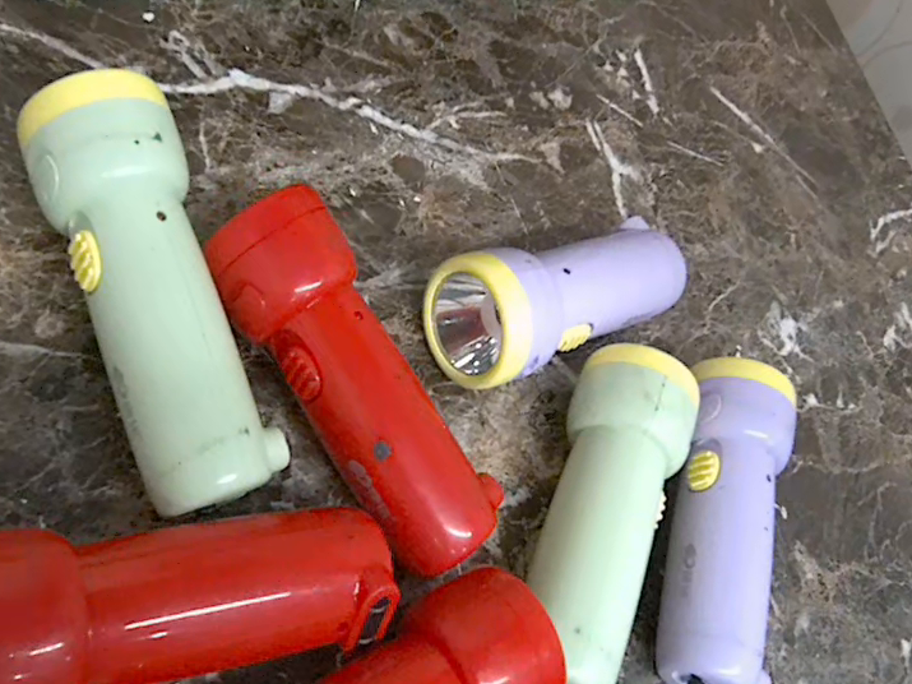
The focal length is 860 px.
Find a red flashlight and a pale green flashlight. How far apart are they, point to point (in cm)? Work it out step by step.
Red flashlight: pixel (279, 257), depth ≈ 25.7 cm
Pale green flashlight: pixel (101, 144), depth ≈ 24.0 cm
Gap across the image ≈ 5.5 cm
Depth gap = 25.7 - 24.0 = 1.7 cm
Total distance = √(gap across the image² + depth gap²) = √(5.5² + 1.7²) = 5.8 cm
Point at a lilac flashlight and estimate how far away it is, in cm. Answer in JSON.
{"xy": [721, 544], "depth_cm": 31.3}
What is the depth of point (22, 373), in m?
0.250
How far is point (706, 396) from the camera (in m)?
0.342
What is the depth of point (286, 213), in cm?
26.0
